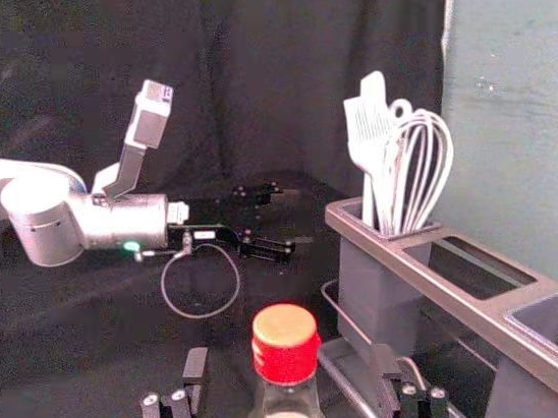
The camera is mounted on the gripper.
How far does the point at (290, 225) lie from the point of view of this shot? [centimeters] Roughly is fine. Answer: 67 cm.
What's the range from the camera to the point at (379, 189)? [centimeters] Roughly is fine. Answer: 29 cm.
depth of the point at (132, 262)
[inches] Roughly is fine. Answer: 22 in.
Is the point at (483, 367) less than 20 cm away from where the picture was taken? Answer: No.
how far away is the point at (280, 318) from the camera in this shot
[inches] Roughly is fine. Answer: 7 in.
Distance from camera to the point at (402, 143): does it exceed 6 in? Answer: Yes.
